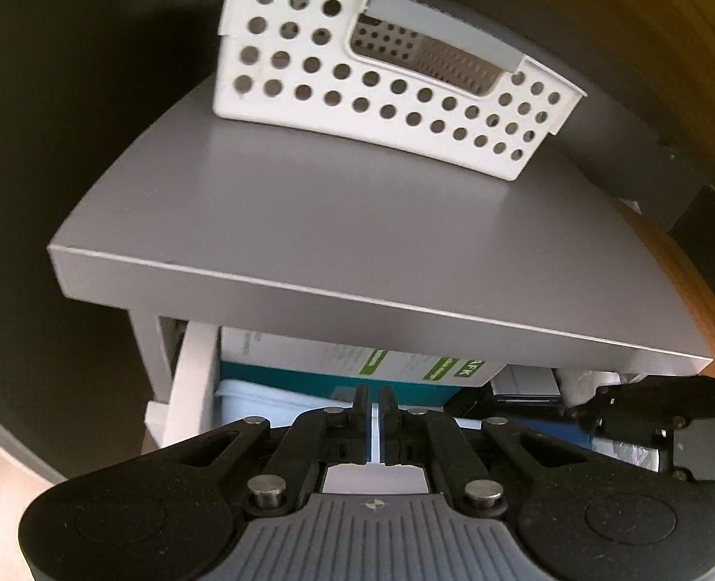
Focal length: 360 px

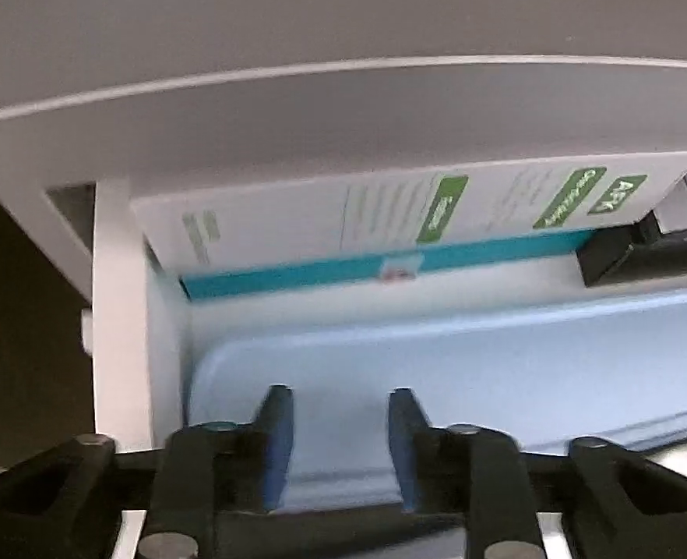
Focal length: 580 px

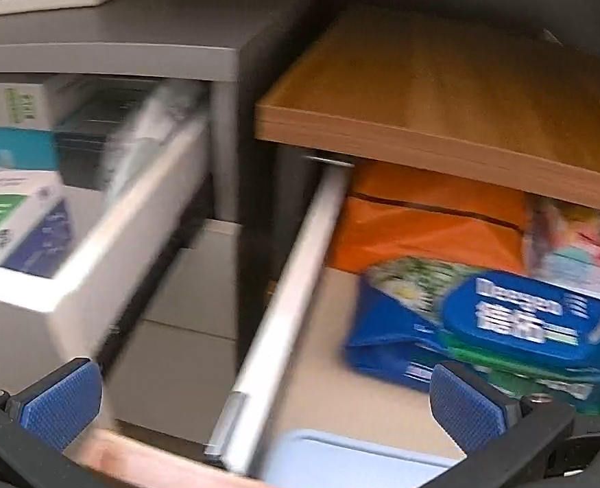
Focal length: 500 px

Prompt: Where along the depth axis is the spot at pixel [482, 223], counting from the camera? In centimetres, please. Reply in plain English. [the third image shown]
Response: Close to 39.8 cm.

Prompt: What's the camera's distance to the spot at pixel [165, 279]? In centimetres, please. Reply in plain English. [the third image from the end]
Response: 10.5 cm from the camera.

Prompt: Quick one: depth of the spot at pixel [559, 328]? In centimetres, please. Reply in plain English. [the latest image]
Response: 33.3 cm, roughly.

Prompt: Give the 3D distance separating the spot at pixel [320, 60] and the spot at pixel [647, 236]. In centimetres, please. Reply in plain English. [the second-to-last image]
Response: Looks like 13.7 cm.

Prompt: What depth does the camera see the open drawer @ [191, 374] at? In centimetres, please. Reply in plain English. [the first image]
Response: Close to 16.0 cm.

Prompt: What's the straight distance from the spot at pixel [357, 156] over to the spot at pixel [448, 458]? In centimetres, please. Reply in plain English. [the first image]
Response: 15.1 cm or so.

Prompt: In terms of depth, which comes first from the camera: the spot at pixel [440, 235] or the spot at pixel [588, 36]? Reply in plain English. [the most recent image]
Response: I'd say the spot at pixel [440, 235].

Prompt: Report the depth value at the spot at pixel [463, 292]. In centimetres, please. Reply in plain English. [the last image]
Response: The camera is 35.8 cm from the spot at pixel [463, 292].

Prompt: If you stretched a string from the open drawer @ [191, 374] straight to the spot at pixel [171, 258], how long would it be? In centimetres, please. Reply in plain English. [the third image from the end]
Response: It's about 8.0 cm.

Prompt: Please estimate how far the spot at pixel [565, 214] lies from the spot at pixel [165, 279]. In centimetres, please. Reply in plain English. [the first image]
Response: Roughly 25.2 cm.

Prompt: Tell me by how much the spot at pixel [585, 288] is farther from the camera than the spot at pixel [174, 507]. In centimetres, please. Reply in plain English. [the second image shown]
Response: 13.2 cm farther.

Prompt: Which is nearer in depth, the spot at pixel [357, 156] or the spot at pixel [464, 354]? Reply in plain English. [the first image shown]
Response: The closer one is the spot at pixel [464, 354].

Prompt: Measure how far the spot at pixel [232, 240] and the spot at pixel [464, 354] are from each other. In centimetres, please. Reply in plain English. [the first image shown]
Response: About 10.1 cm, straight-line.

